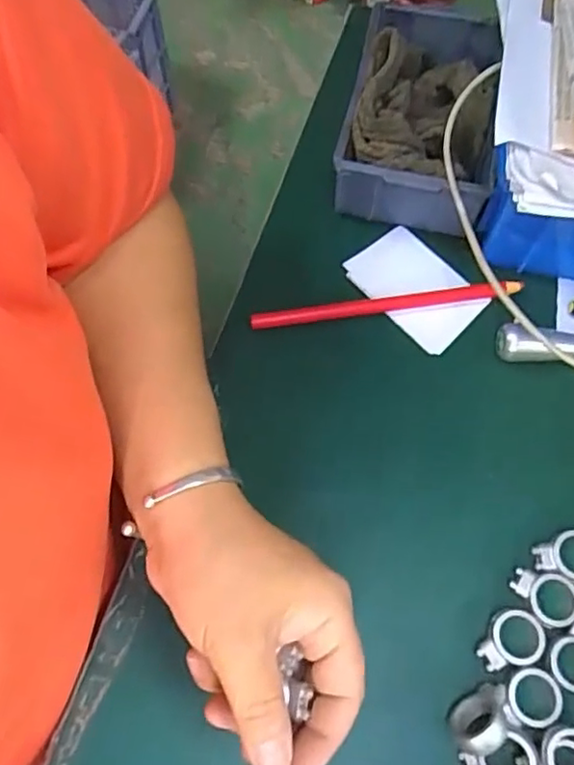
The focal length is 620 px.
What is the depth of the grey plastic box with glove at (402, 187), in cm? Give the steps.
Opposite edges: (417, 5), (417, 229)
Real span across the line of sight: about 14.6 cm
Span in the image = 229 - 5 = 224 px
Distance from the camera = focal length * real span / span in the image = 620 * 14.6 / 224 = 40.4 cm
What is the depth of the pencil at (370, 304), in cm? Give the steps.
Opposite edges: (249, 323), (523, 285)
Real span across the line of sight: about 17.2 cm
Span in the image = sqrt((523 - 249)^2 + (323 - 285)^2) = 277 px
Distance from the camera = focal length * real span / span in the image = 620 * 17.2 / 277 = 38.5 cm
